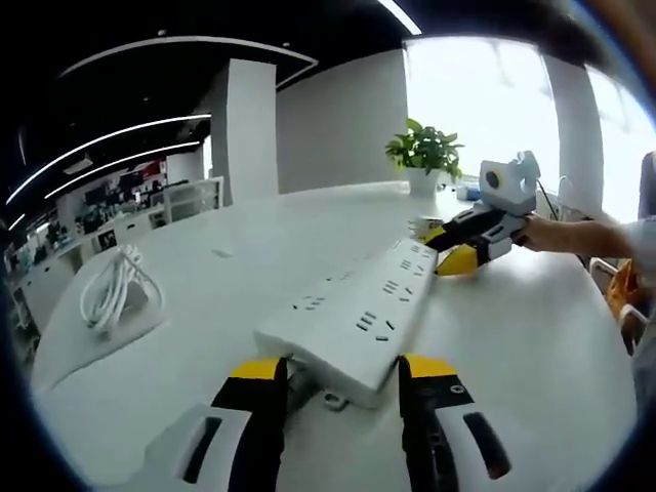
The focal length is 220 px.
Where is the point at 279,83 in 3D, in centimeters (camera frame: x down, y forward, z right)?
(-290.4, 263.1, -97.4)

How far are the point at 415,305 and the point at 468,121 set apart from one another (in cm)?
241.6

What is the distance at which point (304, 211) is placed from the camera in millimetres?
600

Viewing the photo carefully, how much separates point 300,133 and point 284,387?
3.520 meters

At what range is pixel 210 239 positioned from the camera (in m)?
0.403

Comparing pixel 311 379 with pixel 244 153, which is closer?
pixel 311 379

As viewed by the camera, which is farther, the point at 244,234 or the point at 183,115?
the point at 183,115

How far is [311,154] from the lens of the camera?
296.0 cm

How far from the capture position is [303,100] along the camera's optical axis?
8.755ft

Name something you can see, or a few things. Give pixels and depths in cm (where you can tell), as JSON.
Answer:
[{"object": "long white power strip", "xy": [354, 308], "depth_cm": 13.4}, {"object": "white desk", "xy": [533, 338]}, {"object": "potted plant", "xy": [423, 154], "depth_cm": 81.4}]

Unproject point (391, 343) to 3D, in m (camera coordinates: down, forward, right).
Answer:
(0.048, 0.114, 0.030)

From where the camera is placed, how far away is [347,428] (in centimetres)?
9.1

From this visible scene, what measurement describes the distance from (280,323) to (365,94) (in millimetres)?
2921

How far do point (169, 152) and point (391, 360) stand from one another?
6039 millimetres

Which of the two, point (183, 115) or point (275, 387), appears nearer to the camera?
point (275, 387)

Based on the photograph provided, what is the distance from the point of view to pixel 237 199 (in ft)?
8.727

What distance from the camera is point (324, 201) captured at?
0.751m

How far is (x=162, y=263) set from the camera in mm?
295
